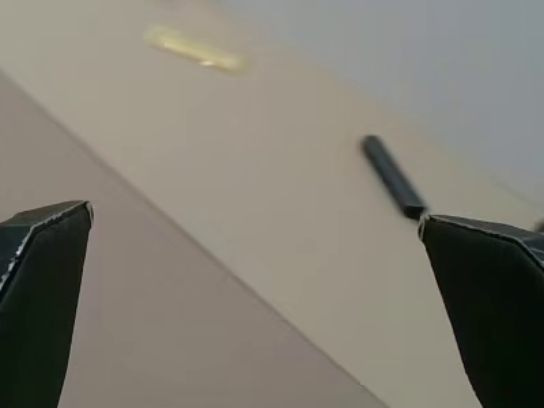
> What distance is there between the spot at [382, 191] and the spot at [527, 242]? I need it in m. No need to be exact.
Straight line: 0.46 m.
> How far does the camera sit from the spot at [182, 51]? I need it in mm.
It's 623 mm away.
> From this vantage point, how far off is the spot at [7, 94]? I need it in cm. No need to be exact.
Around 42 cm.
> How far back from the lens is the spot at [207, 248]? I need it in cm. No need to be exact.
Somewhere near 37 cm.
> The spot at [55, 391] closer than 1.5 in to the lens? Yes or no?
No.
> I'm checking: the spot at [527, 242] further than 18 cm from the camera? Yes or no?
No.
